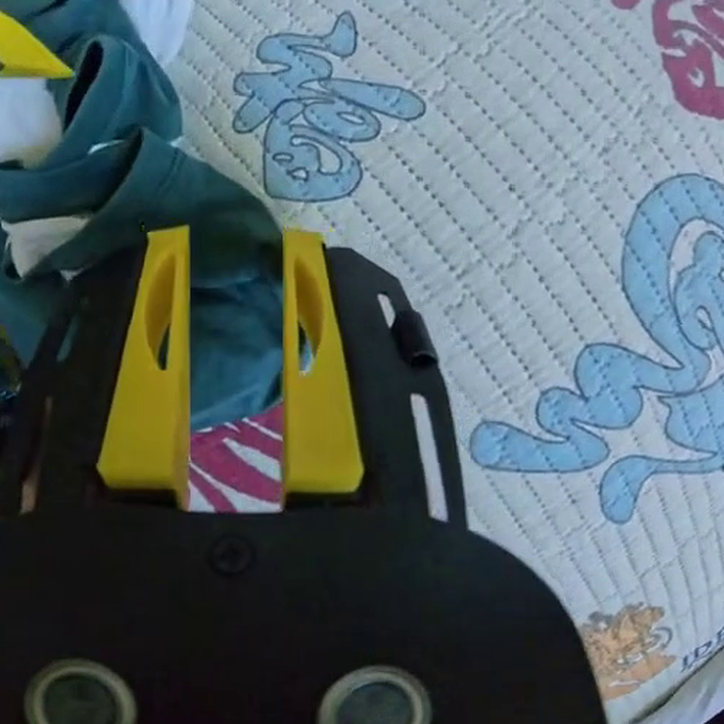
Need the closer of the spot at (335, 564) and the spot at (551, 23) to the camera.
The spot at (335, 564).
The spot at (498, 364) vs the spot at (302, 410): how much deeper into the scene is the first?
~9cm.
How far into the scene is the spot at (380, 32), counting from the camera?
~13cm.
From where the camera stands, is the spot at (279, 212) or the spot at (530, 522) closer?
The spot at (279, 212).
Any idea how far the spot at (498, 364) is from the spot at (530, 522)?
~8cm.
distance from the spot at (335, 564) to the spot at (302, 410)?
~3cm.
